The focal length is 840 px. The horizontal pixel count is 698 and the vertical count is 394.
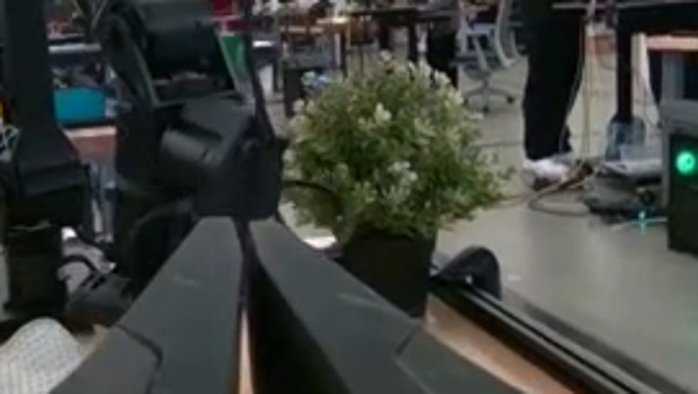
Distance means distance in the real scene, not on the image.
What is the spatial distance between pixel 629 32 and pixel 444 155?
3.48 m

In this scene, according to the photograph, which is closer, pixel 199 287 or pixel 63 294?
pixel 199 287

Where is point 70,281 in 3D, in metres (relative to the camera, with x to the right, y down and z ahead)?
(-0.255, 0.079, 0.752)

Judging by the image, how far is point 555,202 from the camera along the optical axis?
4.38 metres

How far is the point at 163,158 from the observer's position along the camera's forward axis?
0.54 meters

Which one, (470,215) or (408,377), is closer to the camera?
(408,377)

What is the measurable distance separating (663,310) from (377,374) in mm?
3154

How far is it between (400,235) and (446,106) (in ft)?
0.36

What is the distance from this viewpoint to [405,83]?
699 millimetres

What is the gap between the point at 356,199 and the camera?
68.1cm

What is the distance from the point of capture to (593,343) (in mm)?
2791

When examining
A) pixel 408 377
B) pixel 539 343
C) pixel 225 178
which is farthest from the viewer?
pixel 539 343

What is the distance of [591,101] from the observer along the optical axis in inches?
179.26

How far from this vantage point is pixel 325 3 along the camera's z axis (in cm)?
522.4

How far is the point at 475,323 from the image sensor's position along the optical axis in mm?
745

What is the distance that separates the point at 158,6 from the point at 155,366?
0.52m

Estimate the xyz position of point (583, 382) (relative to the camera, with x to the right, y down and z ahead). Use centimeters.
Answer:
(15.3, 12.4, 62.9)

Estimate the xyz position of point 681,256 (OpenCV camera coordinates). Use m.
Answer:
(1.232, 0.215, 3.570)

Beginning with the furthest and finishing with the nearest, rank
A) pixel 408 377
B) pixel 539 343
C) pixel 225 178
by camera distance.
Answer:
pixel 539 343, pixel 225 178, pixel 408 377

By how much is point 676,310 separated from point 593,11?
1478 millimetres

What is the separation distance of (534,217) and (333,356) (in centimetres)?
416.6

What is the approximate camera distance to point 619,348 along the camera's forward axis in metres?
2.75
